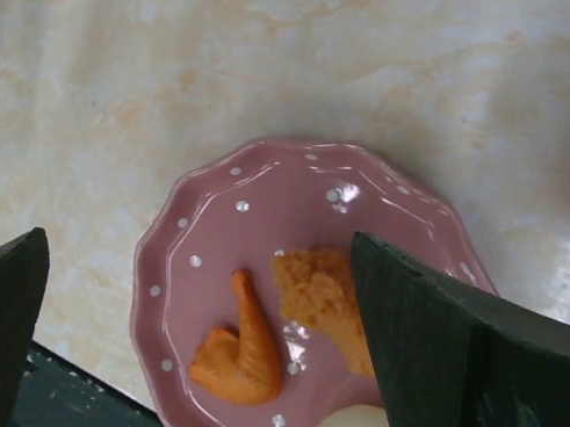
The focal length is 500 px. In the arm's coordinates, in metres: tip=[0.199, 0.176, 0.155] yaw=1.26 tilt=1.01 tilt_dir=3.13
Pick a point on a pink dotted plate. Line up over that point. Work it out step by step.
Pink dotted plate: pixel (288, 195)
Spot straight below the gripper: (307, 226)
Gap right in the image: about -0.011 m
Gap up in the image: about 0.017 m
Image right, in the arm's axes = (cos(yaw), sin(yaw)) = (cos(1.26), sin(1.26)) = (0.306, 0.952)
Image up, in the arm's axes = (-sin(yaw), cos(yaw)) = (-0.952, 0.306)
Move = gap right * image right + gap up * image up = -0.011 * (0.306, 0.952) + 0.017 * (-0.952, 0.306) = (-0.020, -0.005) m
New position = tip + move = (0.199, 0.176) + (-0.020, -0.005) = (0.179, 0.171) m
Length of the move = sqrt((-0.020)^2 + (-0.005)^2) = 0.021 m
Lined up already (within 0.02 m)? 0.021 >= 0.02, so no
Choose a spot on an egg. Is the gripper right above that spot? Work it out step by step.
Egg: pixel (356, 425)
Spot straight below the gripper: (307, 226)
Gap right in the image: about 0.027 m
Gap up in the image: about -0.089 m
Image right, in the arm's axes = (cos(yaw), sin(yaw)) = (cos(1.26), sin(1.26)) = (0.306, 0.952)
Image up, in the arm's axes = (-sin(yaw), cos(yaw)) = (-0.952, 0.306)
Move = gap right * image right + gap up * image up = 0.027 * (0.306, 0.952) + (-0.089) * (-0.952, 0.306) = (0.093, -0.002) m
New position = tip + move = (0.199, 0.176) + (0.093, -0.002) = (0.292, 0.174) m
Length of the move = sqrt(0.093^2 + (-0.002)^2) = 0.093 m
Lined up (within 0.02 m)? 0.093 >= 0.02, so no
